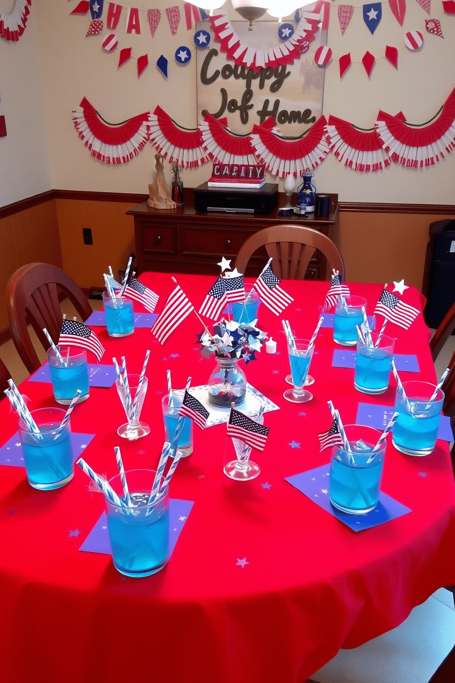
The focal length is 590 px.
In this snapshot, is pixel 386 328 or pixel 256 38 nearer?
pixel 386 328

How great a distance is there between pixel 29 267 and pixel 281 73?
7.42 feet

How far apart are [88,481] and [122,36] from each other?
321cm

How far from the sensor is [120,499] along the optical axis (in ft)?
3.12

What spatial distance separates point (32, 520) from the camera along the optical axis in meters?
1.04

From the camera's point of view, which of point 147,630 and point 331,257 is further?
point 331,257

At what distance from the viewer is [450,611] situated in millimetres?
1697

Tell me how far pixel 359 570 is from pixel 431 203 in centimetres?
310

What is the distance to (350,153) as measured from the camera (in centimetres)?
356

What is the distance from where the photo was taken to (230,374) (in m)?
1.41

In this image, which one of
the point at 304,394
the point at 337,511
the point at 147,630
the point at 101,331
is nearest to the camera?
the point at 147,630

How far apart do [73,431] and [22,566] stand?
1.33 feet

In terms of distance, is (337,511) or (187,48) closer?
(337,511)

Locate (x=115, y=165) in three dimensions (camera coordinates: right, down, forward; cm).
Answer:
(-73, -115, 385)

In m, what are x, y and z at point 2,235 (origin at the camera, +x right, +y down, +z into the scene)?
(-1.33, -0.63, 3.47)

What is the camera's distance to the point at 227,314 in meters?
1.96

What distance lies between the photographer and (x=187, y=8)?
11.1 feet

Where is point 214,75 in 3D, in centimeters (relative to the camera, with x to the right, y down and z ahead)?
(-8, -159, 351)

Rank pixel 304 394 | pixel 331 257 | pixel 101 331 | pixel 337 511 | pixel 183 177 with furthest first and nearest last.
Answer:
pixel 183 177, pixel 331 257, pixel 101 331, pixel 304 394, pixel 337 511

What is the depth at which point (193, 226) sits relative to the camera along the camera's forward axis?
334 cm

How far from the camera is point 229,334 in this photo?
53.1 inches

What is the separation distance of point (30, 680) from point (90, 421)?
0.55m

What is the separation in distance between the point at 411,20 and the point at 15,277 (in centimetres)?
271
